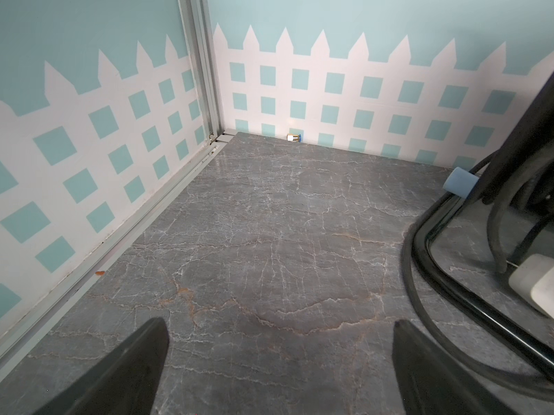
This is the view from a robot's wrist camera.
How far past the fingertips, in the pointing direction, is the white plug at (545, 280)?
7.6 centimeters

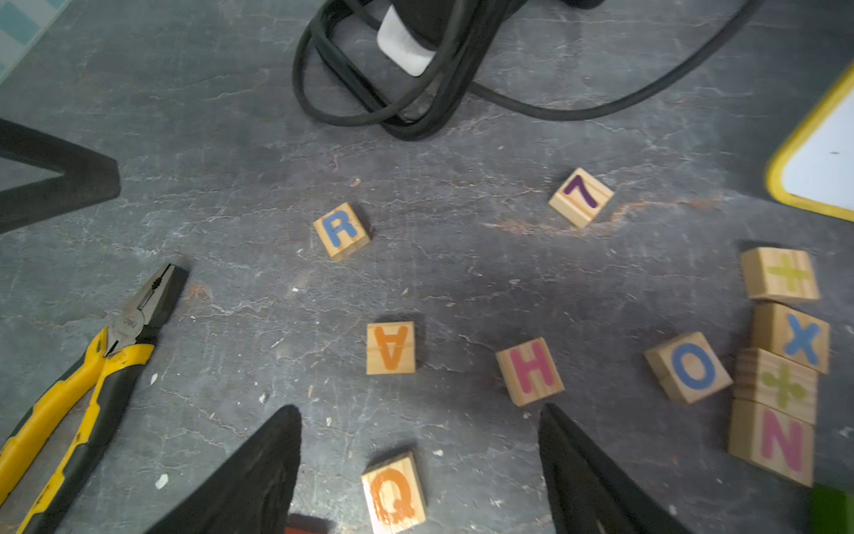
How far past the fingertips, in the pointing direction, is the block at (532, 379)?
6.9 centimeters

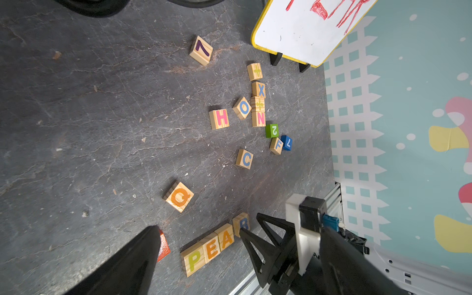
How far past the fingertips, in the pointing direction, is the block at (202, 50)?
23.7 centimeters

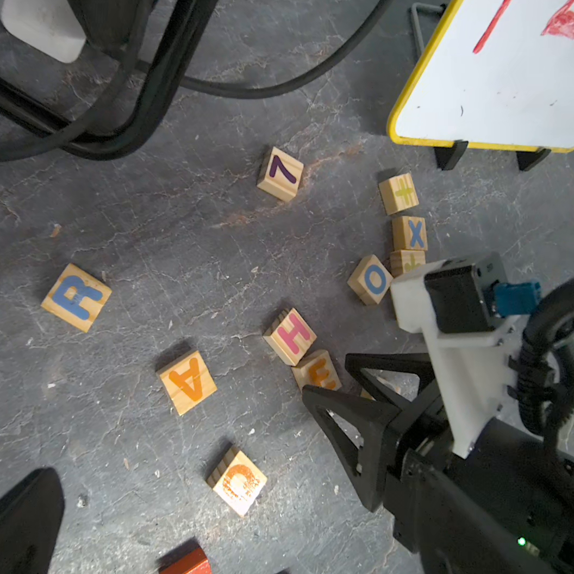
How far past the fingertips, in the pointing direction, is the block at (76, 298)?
12.9 centimeters

